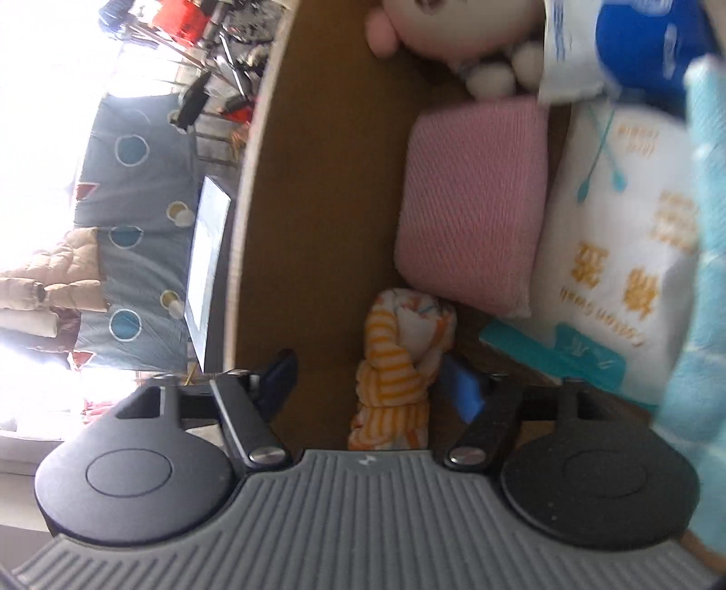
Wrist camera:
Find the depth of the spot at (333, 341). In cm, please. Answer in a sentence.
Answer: The camera sees the spot at (333, 341) at a depth of 19.7 cm.
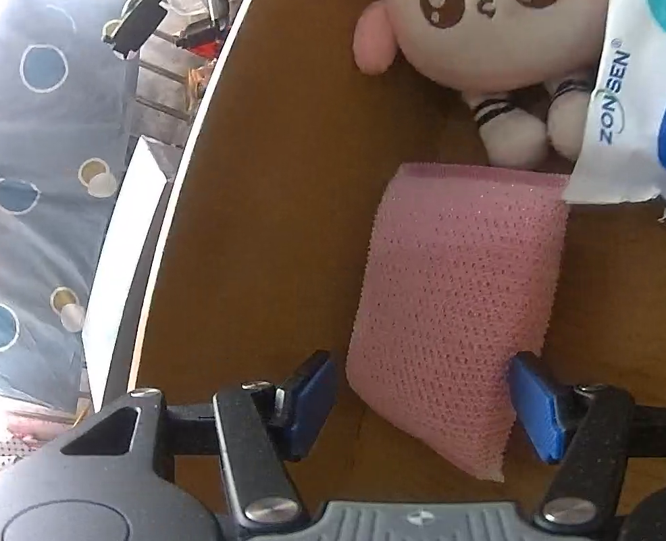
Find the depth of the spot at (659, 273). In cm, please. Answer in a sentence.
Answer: The camera sees the spot at (659, 273) at a depth of 14.5 cm.
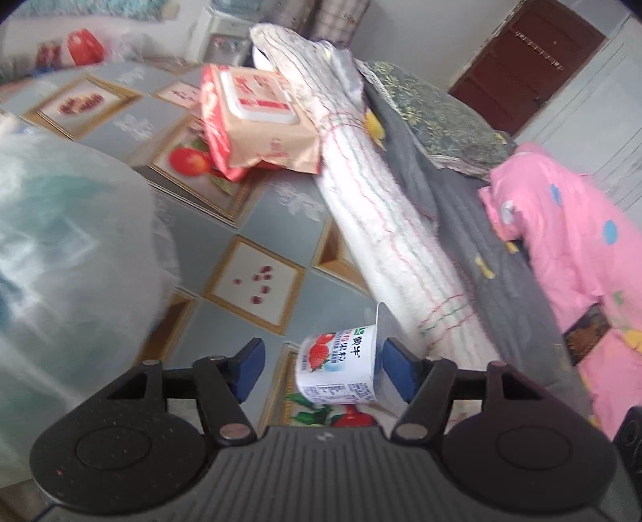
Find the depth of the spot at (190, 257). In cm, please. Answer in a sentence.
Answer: The camera sees the spot at (190, 257) at a depth of 20.7 cm.
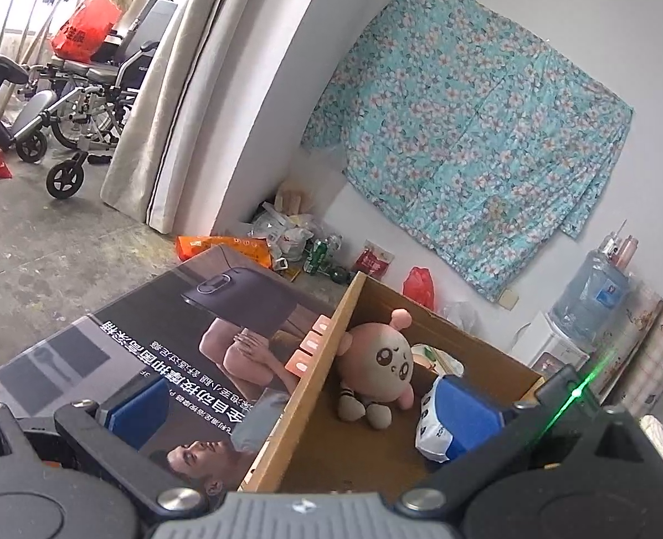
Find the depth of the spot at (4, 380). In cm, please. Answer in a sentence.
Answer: The camera sees the spot at (4, 380) at a depth of 29.9 cm.
